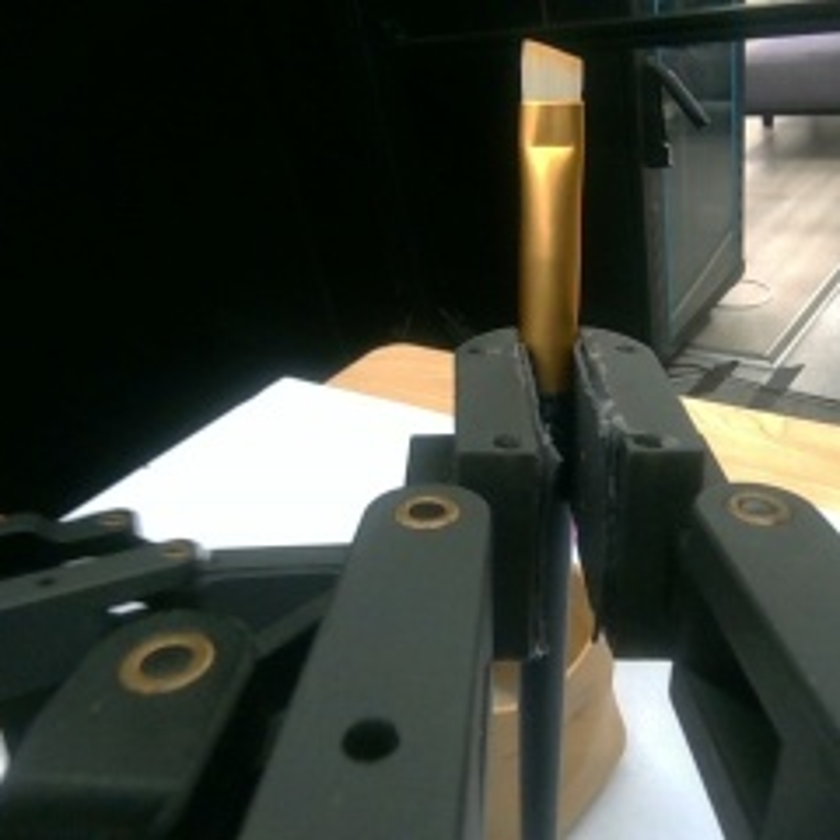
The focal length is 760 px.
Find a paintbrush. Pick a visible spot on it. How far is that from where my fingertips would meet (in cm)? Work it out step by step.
Where the fingertips would meet: at (552, 464), depth: about 11.2 cm
Paintbrush: at (551, 246), depth: about 10.2 cm
Ahead = object depth - fingertip depth = 10.2 - 11.2 = -1.0 cm
Right of the fingertips: about -0.1 cm
Down from the fingertips: about -3.0 cm
Total distance = sqrt(ahead^2 + right^2 + down^2) = sqrt((-1.0)^2 + (-0.1)^2 + (-3.0)^2) = 3.2 cm
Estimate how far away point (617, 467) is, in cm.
8.2
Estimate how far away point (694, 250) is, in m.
1.78
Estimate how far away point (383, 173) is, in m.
1.35
